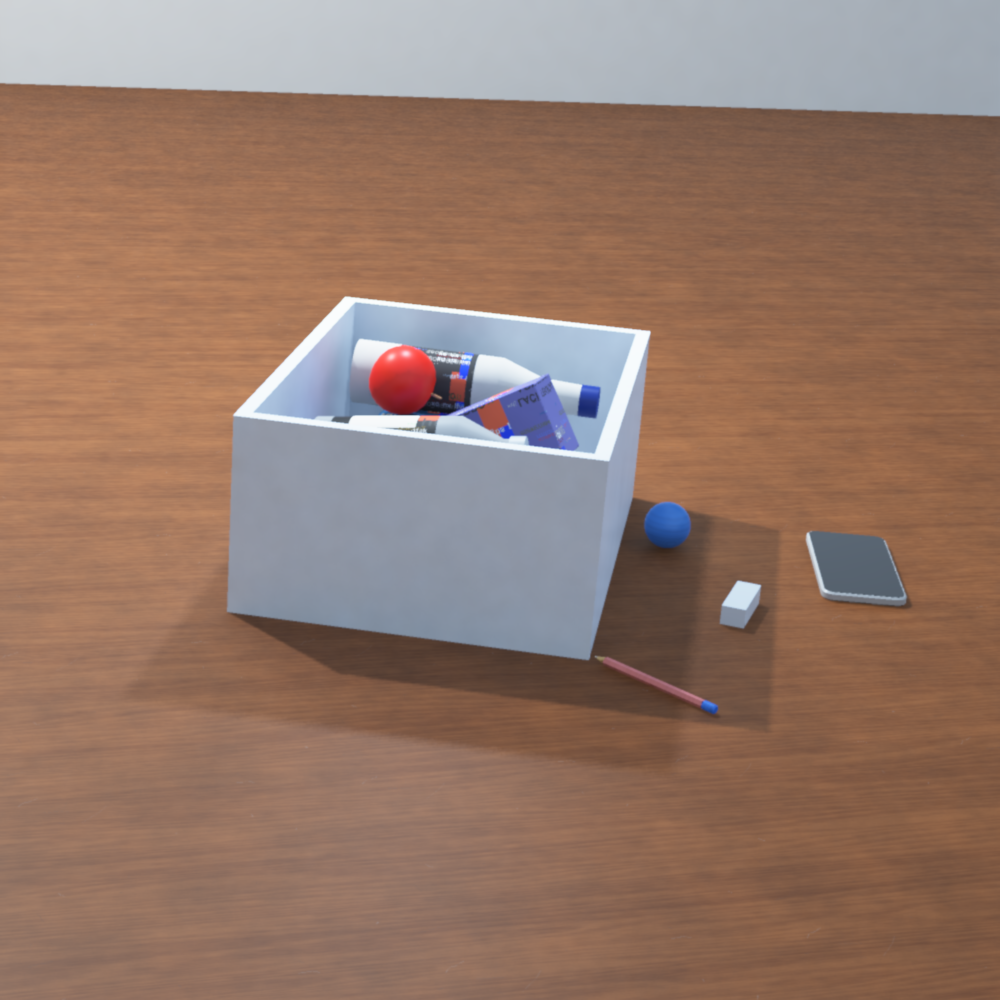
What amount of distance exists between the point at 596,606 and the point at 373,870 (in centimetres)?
40.7

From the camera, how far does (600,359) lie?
192.2cm

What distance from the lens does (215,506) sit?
1.864m

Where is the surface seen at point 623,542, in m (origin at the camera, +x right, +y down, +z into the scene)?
(0.115, 0.040, 1.857)

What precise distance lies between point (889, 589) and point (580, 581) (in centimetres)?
34.3

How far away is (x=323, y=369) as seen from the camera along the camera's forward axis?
1835 mm

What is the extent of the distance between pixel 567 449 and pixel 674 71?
2820 millimetres

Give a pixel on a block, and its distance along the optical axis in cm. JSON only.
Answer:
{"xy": [740, 604], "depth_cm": 169.3}

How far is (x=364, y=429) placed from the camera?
1571 millimetres

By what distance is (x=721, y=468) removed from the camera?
2.081m

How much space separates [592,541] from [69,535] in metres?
0.496

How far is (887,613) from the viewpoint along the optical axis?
1.744m

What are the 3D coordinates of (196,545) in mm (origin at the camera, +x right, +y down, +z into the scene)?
(-269, 40, 1769)

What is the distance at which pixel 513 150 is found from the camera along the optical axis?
373.6 centimetres

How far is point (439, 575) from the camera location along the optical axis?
159.9 cm

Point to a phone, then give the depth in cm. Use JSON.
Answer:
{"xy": [855, 569], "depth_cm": 181.5}

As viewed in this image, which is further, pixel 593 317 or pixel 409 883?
pixel 593 317

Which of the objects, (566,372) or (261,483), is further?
(566,372)

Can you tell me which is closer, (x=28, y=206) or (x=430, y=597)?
(x=430, y=597)
